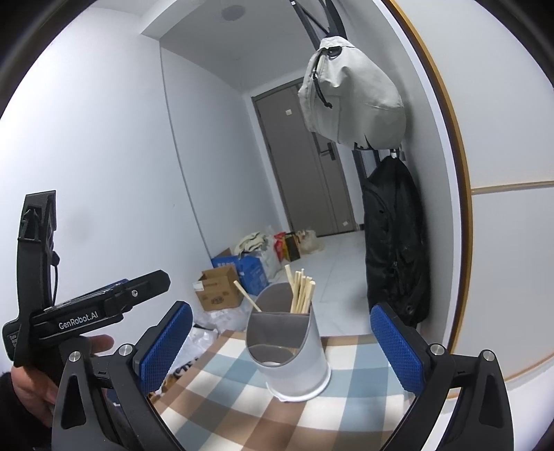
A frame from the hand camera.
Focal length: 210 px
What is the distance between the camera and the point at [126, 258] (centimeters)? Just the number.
89.5

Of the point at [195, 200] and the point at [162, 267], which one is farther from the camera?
point at [195, 200]

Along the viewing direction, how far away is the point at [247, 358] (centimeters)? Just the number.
41.1

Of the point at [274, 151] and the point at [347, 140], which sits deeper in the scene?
point at [274, 151]

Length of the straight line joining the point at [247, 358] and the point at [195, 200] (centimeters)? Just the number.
129.3

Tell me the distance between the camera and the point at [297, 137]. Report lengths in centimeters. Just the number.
233.7

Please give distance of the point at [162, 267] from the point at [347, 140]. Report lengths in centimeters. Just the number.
115.2

